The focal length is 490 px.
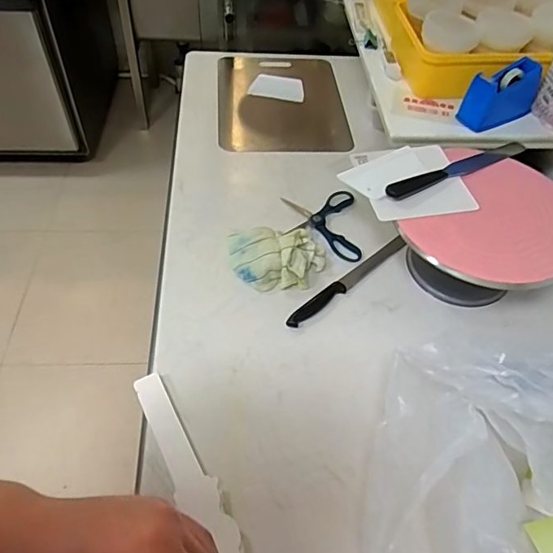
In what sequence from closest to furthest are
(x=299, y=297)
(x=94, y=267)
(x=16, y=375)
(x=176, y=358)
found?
(x=176, y=358)
(x=299, y=297)
(x=16, y=375)
(x=94, y=267)

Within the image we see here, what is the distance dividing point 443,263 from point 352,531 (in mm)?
380

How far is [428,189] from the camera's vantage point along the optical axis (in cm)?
77.5

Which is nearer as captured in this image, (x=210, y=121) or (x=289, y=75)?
(x=210, y=121)

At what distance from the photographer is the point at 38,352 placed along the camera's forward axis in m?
1.75

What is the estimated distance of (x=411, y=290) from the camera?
84.2 centimetres

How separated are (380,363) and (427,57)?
542mm

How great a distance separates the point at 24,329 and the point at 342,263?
1.42 meters

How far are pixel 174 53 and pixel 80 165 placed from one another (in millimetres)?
742

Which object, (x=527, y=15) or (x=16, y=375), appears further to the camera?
(x=16, y=375)

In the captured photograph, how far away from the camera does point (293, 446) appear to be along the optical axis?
659mm

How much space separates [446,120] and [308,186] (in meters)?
0.28

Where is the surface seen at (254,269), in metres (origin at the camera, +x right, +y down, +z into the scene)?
(-0.036, -0.011, 0.804)

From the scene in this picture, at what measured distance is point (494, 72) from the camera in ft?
2.82

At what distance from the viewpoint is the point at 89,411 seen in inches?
66.19

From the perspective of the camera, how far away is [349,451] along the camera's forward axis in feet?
2.12

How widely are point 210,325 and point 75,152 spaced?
1792mm

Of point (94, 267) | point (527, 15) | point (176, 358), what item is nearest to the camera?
point (176, 358)

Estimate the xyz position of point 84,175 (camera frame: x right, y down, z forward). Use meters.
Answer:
(-0.907, -0.480, 2.329)

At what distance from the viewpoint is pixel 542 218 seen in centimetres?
75.2

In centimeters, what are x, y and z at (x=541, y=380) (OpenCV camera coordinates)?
(24.5, 9.6, 45.8)

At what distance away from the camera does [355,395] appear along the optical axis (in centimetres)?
70.4

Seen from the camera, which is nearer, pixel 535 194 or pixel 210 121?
pixel 535 194
